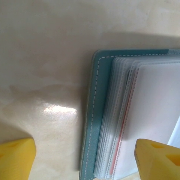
measured distance the spot at [94, 32] to the spot at [29, 144] (centimeters): 7.3
measured distance the spot at [75, 138] to the card holder at [95, 112] (centimeters): 2.8
measured distance the spot at [153, 150] to the plastic sleeves at [160, 97] (centimeters): 3.4
measured distance the worktop at [21, 56] to the spot at [82, 79] (centimeters): 3.4
measured distance the spot at [31, 168] to the spot at [141, 78] (centimeters): 8.4
camera-nearest of the plastic sleeves at [160, 97] and the worktop at [21, 56]: worktop
depth reading for the card holder at [95, 112] (centimeters): 9.0
the spot at [31, 168] depth from viewpoint (centimeters): 8.9
